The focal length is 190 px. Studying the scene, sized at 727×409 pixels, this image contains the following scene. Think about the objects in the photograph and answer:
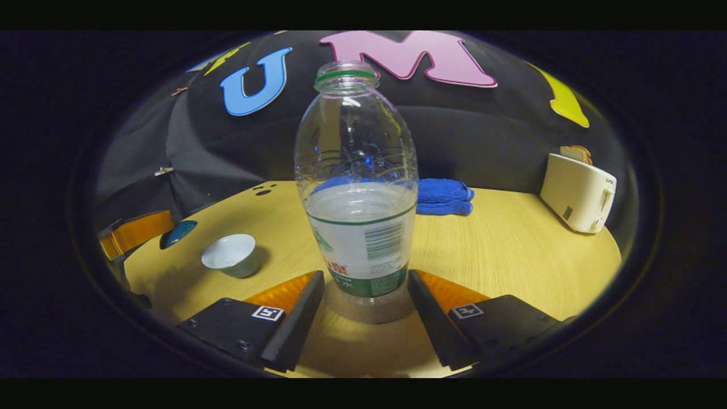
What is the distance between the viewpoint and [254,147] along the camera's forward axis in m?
0.586

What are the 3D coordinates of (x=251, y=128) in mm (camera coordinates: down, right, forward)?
(-403, -407, 538)

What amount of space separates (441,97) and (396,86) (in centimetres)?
13.3

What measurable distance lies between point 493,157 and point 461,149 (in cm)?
11.9

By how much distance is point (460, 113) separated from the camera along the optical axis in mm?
397

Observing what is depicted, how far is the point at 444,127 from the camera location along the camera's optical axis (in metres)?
0.435

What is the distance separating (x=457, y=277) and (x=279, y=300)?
205 mm

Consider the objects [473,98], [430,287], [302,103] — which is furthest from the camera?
[302,103]

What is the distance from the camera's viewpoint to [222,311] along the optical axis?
67 millimetres

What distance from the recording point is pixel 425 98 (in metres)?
0.398

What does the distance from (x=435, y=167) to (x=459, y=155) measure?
88 millimetres

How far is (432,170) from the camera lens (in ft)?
1.713

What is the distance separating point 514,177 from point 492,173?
4.01 inches

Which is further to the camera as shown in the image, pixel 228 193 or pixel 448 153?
pixel 228 193

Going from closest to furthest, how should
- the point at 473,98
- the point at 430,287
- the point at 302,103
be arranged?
the point at 430,287, the point at 473,98, the point at 302,103

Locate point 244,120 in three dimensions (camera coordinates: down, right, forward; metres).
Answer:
(-0.438, -0.434, 0.511)

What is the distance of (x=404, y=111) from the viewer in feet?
1.428

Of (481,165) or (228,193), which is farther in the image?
(228,193)

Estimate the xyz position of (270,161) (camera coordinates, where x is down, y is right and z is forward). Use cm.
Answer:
(-27.3, -34.6, 63.8)

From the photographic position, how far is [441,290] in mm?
109

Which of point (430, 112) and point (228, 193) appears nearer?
point (430, 112)

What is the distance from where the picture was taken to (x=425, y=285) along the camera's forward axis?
12.1 centimetres

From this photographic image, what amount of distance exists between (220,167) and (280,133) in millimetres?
308
